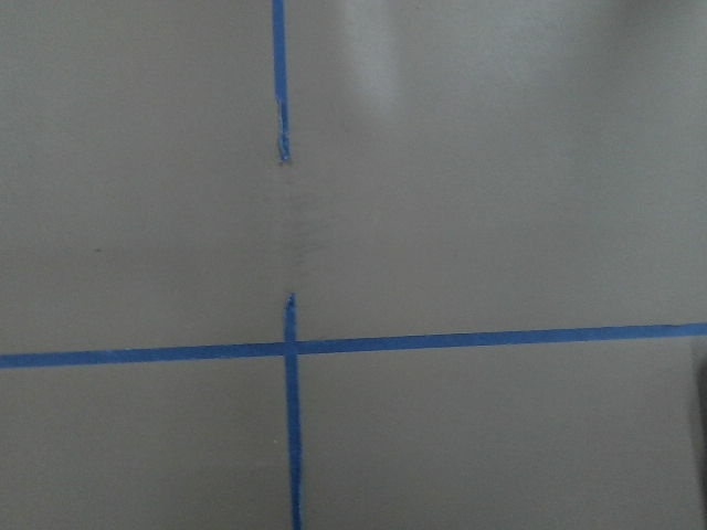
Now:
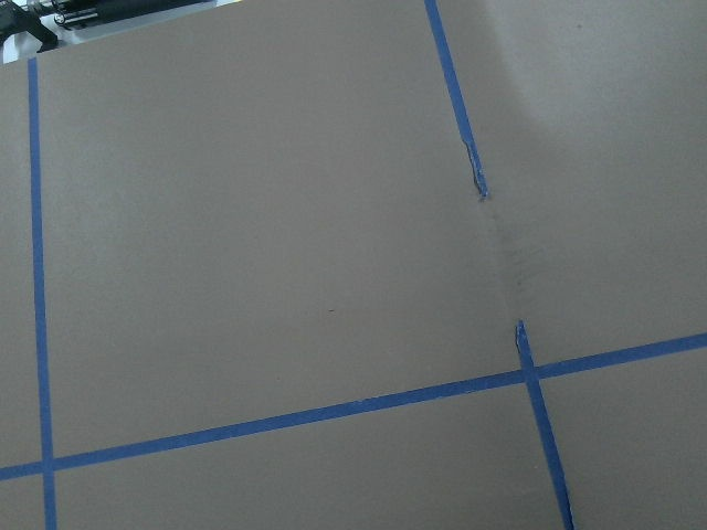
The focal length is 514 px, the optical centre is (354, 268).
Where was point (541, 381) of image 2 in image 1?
[300, 357]
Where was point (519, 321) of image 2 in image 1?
[291, 294]
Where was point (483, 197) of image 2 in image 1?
[282, 161]
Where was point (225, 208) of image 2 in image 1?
[5, 121]
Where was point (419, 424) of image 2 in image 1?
[166, 384]
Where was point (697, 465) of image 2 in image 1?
[429, 458]
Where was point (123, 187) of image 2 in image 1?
out of view
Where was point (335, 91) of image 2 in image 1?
[154, 18]
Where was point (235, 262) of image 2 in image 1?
[3, 183]
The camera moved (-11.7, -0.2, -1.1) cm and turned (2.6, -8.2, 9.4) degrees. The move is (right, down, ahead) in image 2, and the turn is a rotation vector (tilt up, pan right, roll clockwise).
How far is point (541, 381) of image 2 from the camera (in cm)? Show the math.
Match in image 1: (300, 357)
Lens distortion: small
Without the rotation = (300, 357) rotated by (-2.6, 8.2, -9.4) degrees = (391, 383)
Parallax in x = 391 - 541 = -150 px
Pixels from centre = 391 - 354 = 37 px
Depth = (focal length × move right - pixels from centre × move ahead) / parallax = (514 × (-11.7) - 37 × (-1.1)) / (-150) = (-6013.8 - (-40.7)) / (-150) = -5973.1 / (-150) = 39.8 cm
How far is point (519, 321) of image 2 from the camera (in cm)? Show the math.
Match in image 1: (291, 294)
Lens distortion: small
Without the rotation = (291, 294) rotated by (-2.6, 8.2, -9.4) degrees = (371, 321)
Parallax in x = 371 - 519 = -148 px
Pixels from centre = 371 - 354 = 17 px
Depth = (focal length × move right - pixels from centre × move ahead) / parallax = (514 × (-11.7) - 17 × (-1.1)) / (-148) = (-6013.8 - (-18.7)) / (-148) = -5995.1 / (-148) = 40.5 cm
